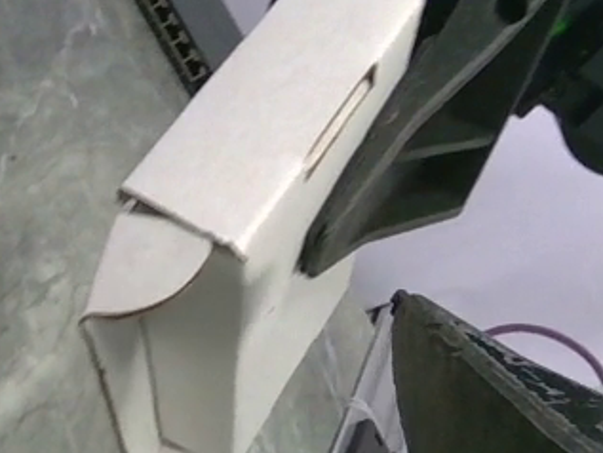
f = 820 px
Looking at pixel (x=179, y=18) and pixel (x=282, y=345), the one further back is pixel (x=179, y=18).
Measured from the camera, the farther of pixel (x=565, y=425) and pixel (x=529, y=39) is pixel (x=529, y=39).
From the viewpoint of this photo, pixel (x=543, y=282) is 75.8cm away.
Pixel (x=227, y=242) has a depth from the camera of 14.1cm.
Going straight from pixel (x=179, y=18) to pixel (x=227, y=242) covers 46.5cm.
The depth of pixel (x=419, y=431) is 13.1cm.
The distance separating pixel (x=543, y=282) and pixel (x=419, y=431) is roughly 65.6cm.
